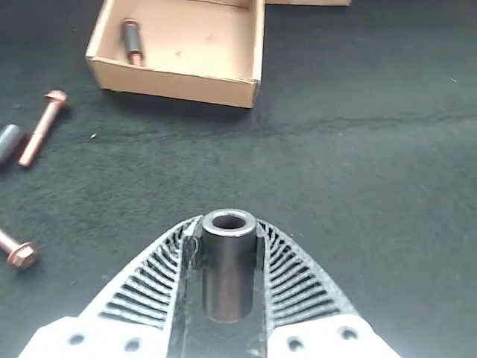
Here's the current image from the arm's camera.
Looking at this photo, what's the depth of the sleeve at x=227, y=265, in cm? 11.9cm.
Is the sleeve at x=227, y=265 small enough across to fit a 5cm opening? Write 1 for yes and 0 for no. 1
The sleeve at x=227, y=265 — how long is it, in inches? 1.7in.
